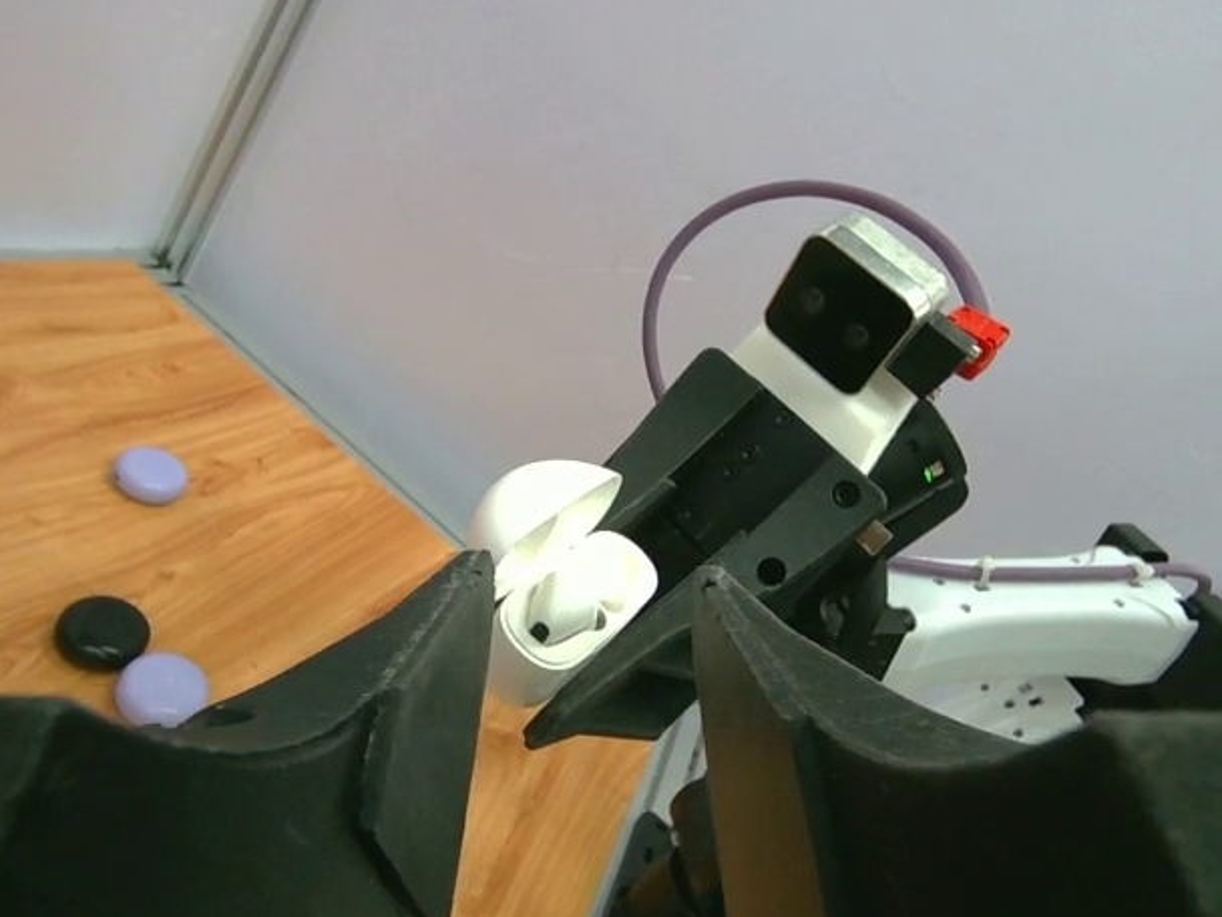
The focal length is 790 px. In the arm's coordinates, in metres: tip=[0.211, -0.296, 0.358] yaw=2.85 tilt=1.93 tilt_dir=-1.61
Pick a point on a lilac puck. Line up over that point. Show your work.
Lilac puck: at (161, 690)
Where the gripper would land: (543, 632)
Gap right in the image ≈ -0.080 m
Gap up in the image ≈ 0.216 m (measured parallel to the ground, though from here the point appears below the landing spot)
Image right, in the arm's axes = (cos(yaw), sin(yaw)) = (cos(2.85), sin(2.85)) = (-0.958, 0.287)
Image up, in the arm's axes = (-sin(yaw), cos(yaw)) = (-0.287, -0.958)
Move = gap right × image right + gap up × image up = -0.080 × (-0.958, 0.287) + 0.216 × (-0.287, -0.958) = (0.015, -0.230) m
Goal = tip + move = (0.211, -0.296) + (0.015, -0.230) = (0.226, -0.526) m
Distance to move = √(0.015² + (-0.230)²) = 0.230 m
Already lined up (within 0.02 m)? 0.230 ≥ 0.02, so no
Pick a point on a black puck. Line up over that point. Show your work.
Black puck: at (103, 630)
Where the gripper would land: (543, 632)
Gap right in the image ≈ -0.127 m
Gap up in the image ≈ 0.234 m
Image right, in the arm's axes = (cos(yaw), sin(yaw)) = (cos(2.85), sin(2.85)) = (-0.958, 0.287)
Image up, in the arm's axes = (-sin(yaw), cos(yaw)) = (-0.287, -0.958)
Move = gap right × image right + gap up × image up = -0.127 × (-0.958, 0.287) + 0.234 × (-0.287, -0.958) = (0.055, -0.261) m
Goal = tip + move = (0.211, -0.296) + (0.055, -0.261) = (0.266, -0.557) m
Distance to move = √(0.055² + (-0.261)²) = 0.267 m
Already lined up (within 0.02 m)? 0.267 ≥ 0.02, so no
